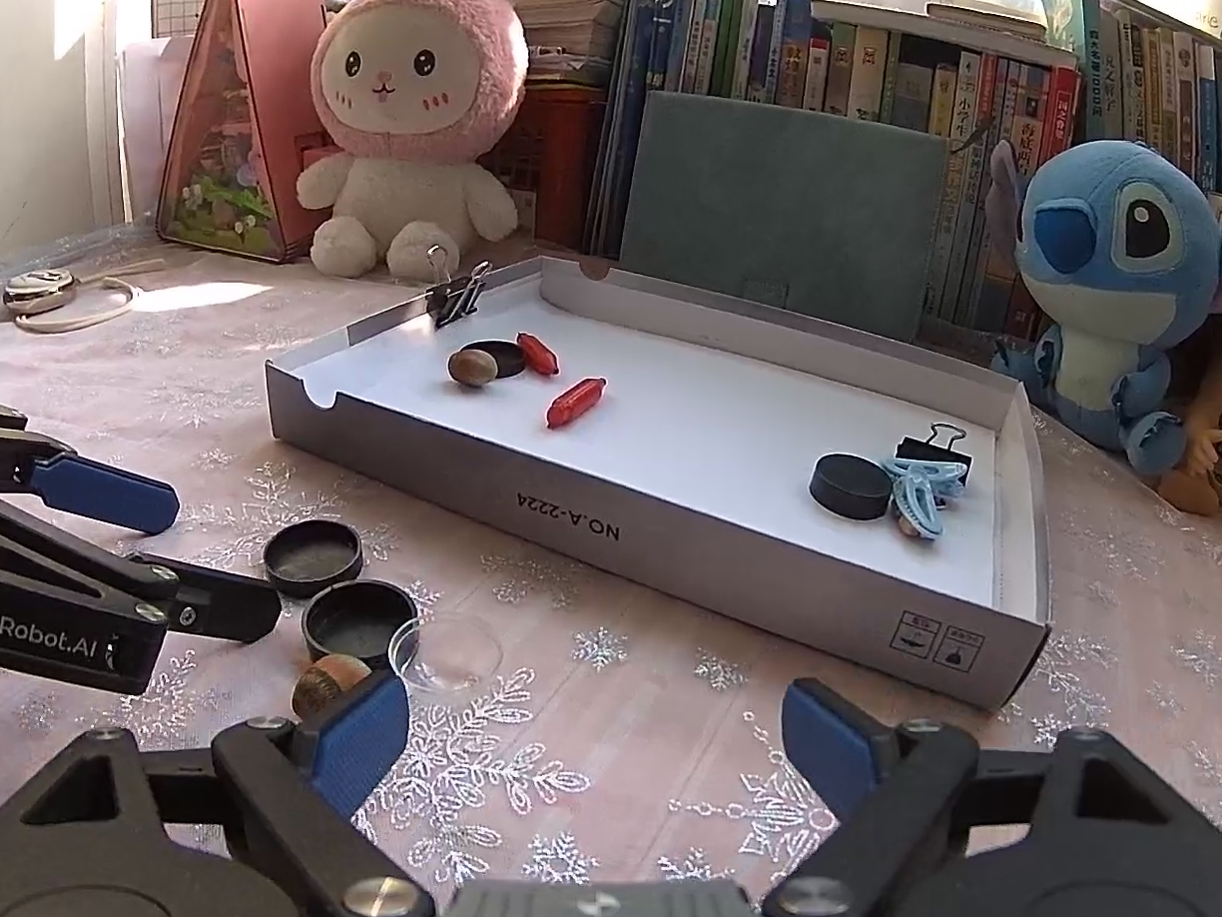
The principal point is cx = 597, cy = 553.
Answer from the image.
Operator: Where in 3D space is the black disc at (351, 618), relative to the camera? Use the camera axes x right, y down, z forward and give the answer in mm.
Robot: (-73, 34, 210)
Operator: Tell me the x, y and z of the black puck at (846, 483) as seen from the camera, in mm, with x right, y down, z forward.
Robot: (97, -8, 284)
